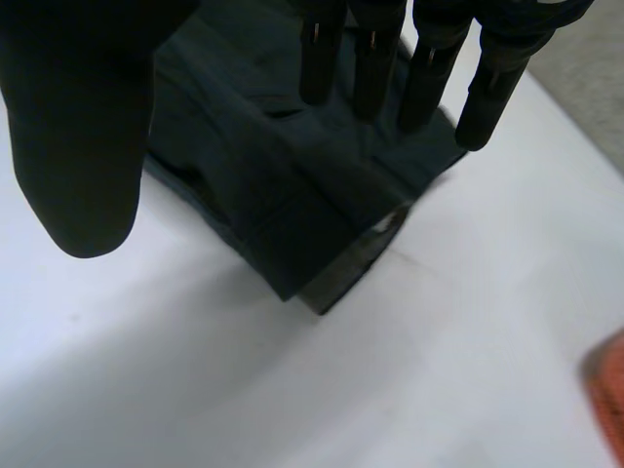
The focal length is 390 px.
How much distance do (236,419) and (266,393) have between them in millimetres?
23

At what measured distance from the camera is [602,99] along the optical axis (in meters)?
0.618

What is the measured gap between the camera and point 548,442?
0.979 ft

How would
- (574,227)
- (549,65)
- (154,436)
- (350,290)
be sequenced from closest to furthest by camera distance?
(154,436), (350,290), (574,227), (549,65)

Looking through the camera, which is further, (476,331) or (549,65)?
(549,65)

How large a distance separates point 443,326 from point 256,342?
155 millimetres

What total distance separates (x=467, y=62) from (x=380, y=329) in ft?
1.554

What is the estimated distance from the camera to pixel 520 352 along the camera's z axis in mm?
329

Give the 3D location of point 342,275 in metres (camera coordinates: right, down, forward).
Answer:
(0.026, 0.034, 0.292)

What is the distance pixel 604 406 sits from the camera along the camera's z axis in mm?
327

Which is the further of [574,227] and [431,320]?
[574,227]

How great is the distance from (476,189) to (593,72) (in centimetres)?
40.6

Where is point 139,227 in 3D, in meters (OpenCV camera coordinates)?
(-0.112, -0.002, 0.254)

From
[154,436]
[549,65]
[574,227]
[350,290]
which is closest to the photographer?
[154,436]

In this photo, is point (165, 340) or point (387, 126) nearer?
point (165, 340)

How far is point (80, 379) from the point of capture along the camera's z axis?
0.205 metres

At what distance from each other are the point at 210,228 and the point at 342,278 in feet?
0.342

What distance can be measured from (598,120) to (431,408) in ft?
2.014

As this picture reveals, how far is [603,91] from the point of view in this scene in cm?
61.3

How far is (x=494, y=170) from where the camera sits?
44.6 cm

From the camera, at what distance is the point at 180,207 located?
0.270 metres

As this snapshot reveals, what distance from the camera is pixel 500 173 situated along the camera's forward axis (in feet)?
1.470

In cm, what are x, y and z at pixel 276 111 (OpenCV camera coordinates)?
(-2.7, -10.0, 32.1)
